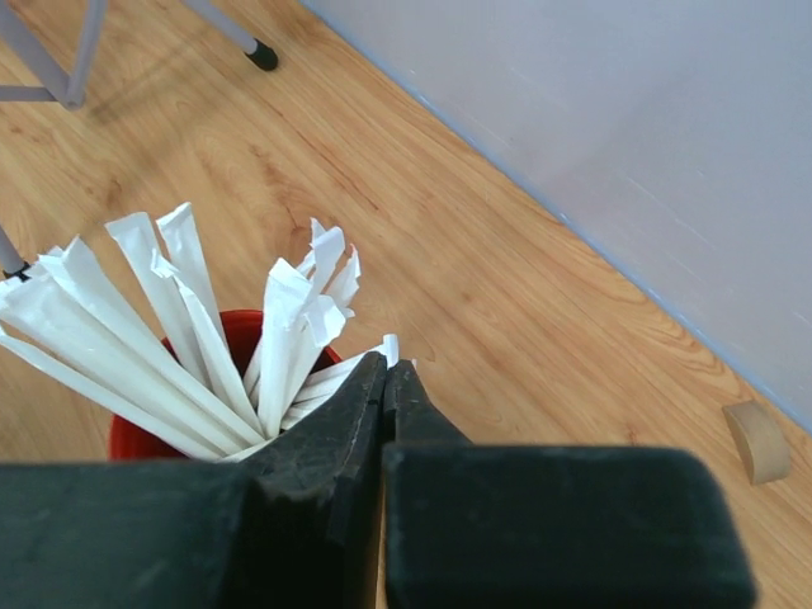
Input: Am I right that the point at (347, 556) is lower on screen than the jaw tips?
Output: yes
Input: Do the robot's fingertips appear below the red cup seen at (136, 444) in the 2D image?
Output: no
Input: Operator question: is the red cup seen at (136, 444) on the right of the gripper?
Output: no
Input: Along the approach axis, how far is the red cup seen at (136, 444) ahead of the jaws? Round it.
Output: 1in
